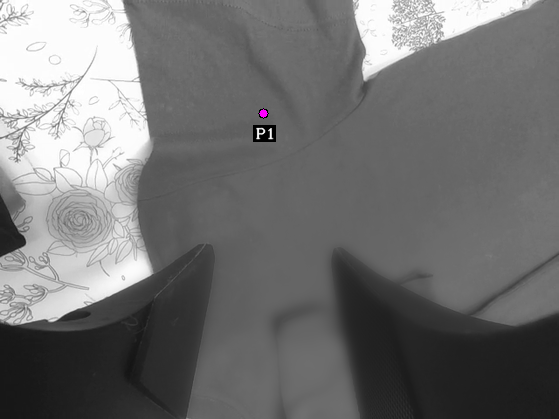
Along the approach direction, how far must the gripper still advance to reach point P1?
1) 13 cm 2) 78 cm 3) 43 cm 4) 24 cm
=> 1
